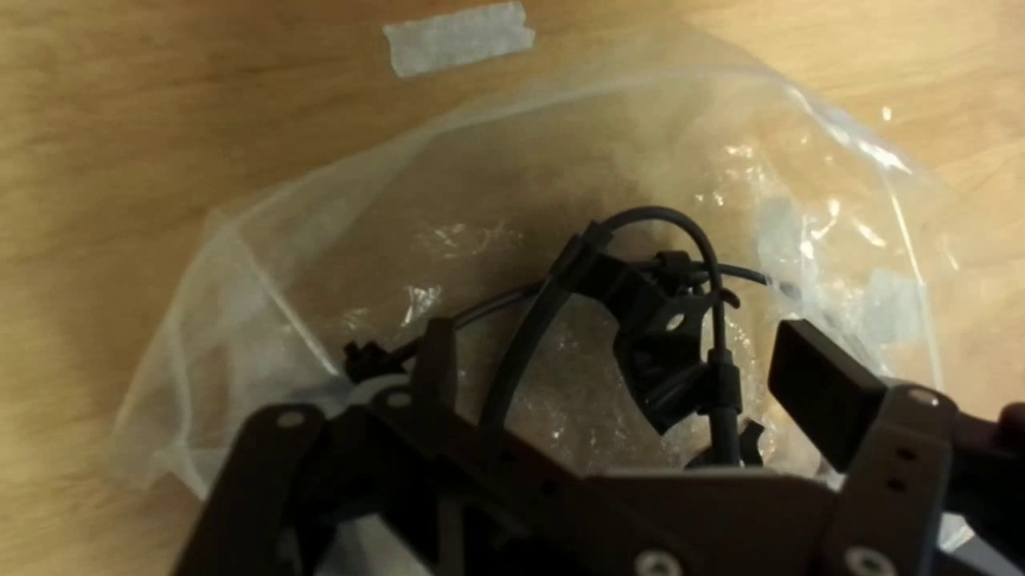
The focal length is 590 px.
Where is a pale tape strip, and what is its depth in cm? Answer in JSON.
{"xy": [460, 39], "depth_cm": 17.4}
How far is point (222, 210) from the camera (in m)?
0.159
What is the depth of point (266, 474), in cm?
9.2
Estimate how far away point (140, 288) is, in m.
0.155
